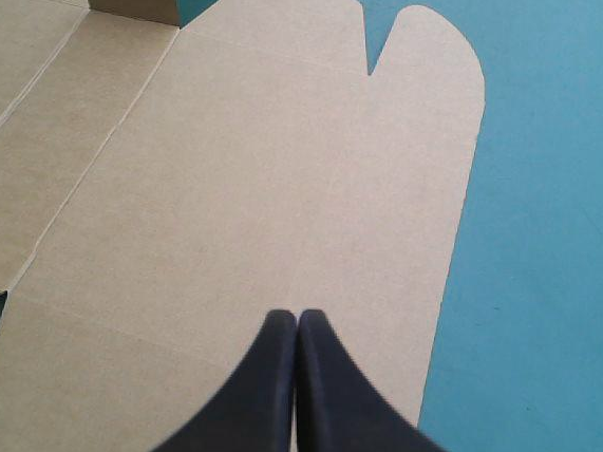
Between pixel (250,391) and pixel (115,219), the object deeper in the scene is pixel (115,219).
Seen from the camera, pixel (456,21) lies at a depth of 0.488 metres.
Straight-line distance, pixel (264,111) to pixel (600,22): 0.325 metres.
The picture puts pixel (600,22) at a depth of 0.487 metres.
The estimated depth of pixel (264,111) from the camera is 0.435 metres.
